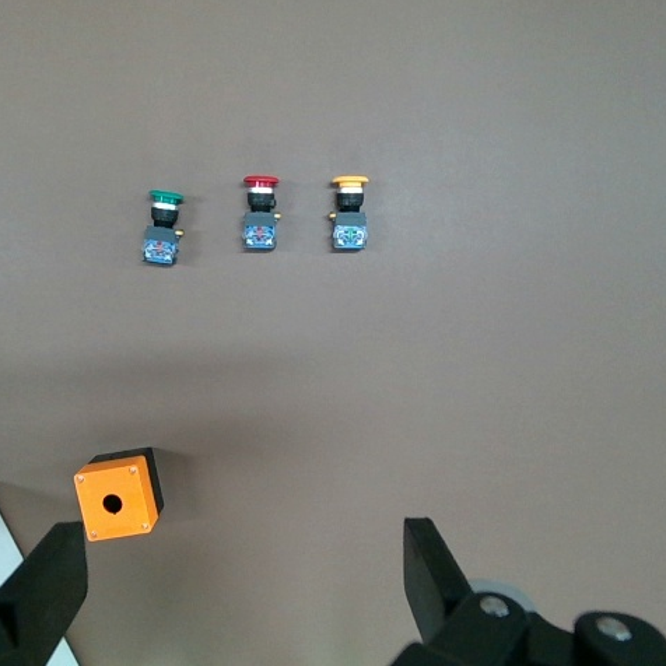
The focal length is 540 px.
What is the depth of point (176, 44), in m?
0.59
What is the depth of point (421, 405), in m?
0.63
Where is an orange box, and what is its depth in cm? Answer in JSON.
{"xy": [116, 487], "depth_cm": 58.8}
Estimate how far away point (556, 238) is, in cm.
60.4
